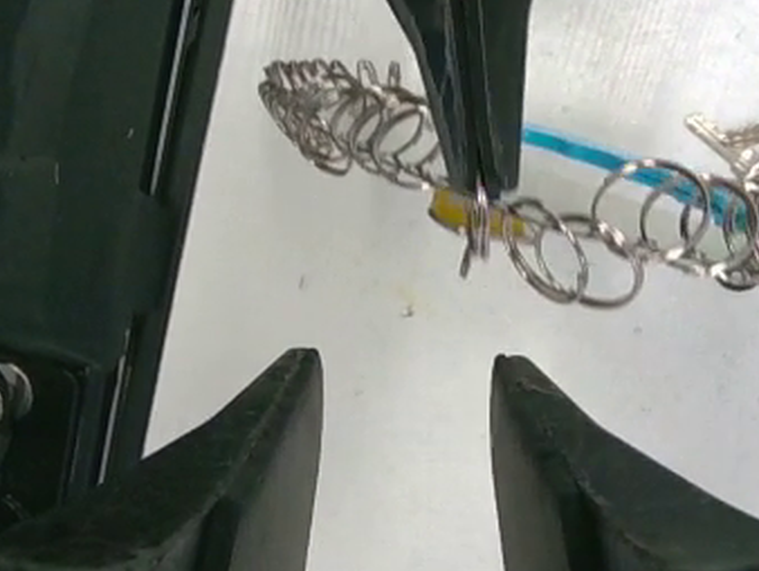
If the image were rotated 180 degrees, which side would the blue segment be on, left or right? left
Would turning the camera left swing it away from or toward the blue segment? away from
